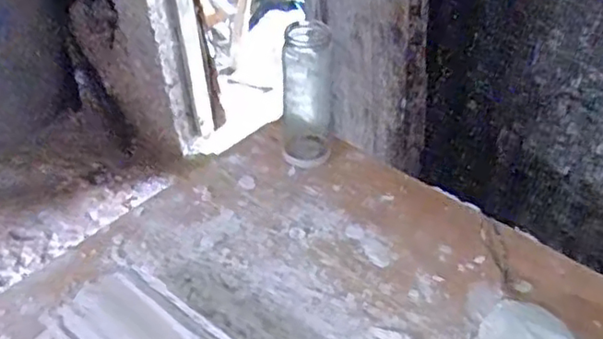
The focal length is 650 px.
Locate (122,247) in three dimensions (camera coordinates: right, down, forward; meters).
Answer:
(-0.200, 0.087, 0.720)

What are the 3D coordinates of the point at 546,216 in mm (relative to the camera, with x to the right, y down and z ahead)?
(487, 95, 1285)

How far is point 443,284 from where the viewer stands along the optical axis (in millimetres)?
681

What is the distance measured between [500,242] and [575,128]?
1.860ft

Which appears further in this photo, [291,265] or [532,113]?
[532,113]

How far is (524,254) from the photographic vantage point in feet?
2.313

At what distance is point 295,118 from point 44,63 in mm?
1651

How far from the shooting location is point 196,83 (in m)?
1.929

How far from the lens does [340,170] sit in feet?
2.681

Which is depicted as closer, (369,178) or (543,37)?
(369,178)

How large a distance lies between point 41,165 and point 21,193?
0.652ft

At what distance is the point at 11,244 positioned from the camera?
184.6cm

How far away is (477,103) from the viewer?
1.273m

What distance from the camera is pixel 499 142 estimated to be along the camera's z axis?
1279mm

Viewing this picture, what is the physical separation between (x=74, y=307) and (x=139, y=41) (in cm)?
136.8

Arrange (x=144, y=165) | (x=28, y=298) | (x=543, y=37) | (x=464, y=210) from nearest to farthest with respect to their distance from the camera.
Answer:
(x=28, y=298) < (x=464, y=210) < (x=543, y=37) < (x=144, y=165)

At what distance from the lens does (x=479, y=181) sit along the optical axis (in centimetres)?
132.9

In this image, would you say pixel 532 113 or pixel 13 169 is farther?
pixel 13 169

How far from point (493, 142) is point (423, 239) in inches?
24.66

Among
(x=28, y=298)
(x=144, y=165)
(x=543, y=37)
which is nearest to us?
(x=28, y=298)

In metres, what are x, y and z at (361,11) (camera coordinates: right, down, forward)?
(0.104, -0.271, 1.106)

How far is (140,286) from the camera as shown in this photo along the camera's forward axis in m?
0.610

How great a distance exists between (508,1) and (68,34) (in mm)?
1547
